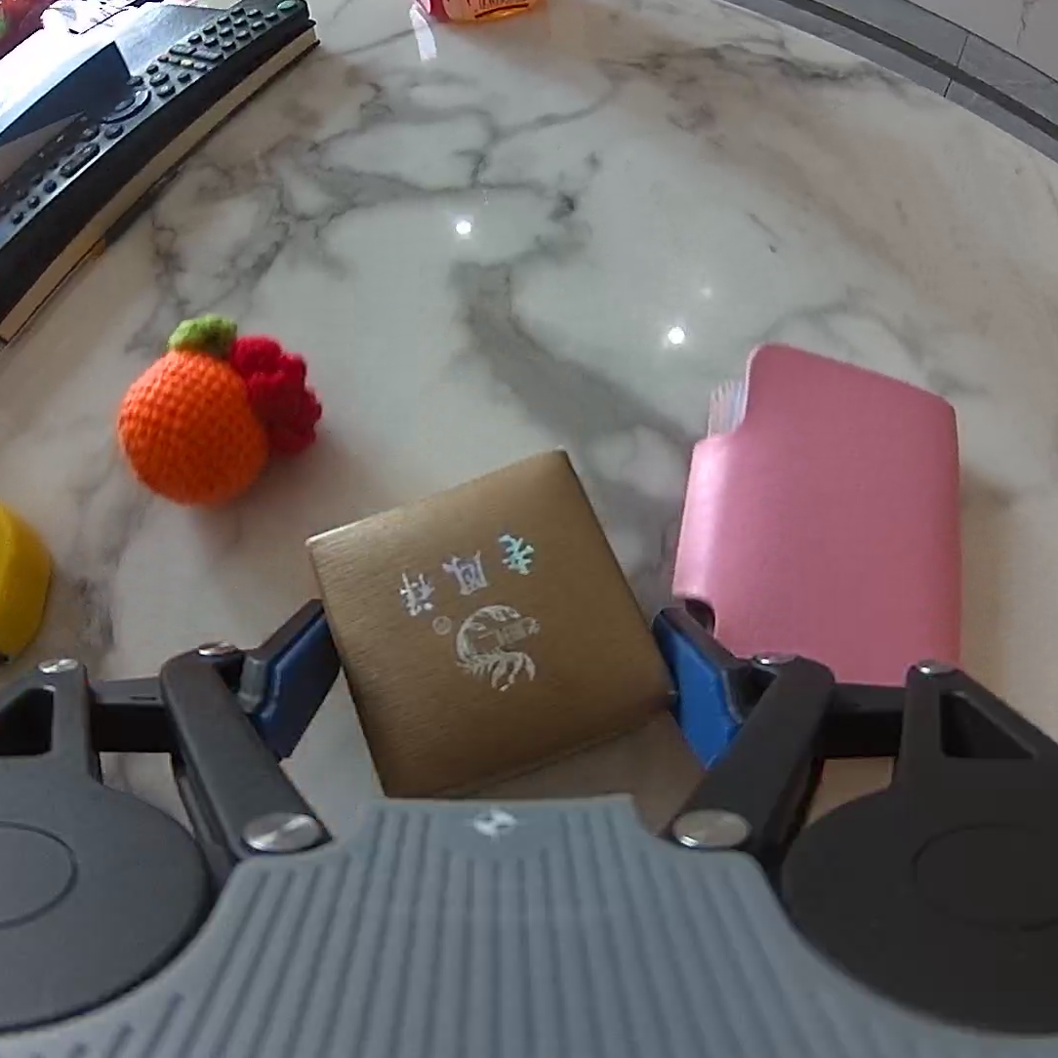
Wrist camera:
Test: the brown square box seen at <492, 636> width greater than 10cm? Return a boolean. False
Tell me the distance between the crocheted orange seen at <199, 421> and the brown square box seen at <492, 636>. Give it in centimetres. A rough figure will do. 9cm
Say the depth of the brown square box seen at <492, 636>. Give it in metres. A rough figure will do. 0.12m
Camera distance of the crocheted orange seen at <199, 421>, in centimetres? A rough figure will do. 17cm
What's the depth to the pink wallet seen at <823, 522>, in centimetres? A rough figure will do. 16cm
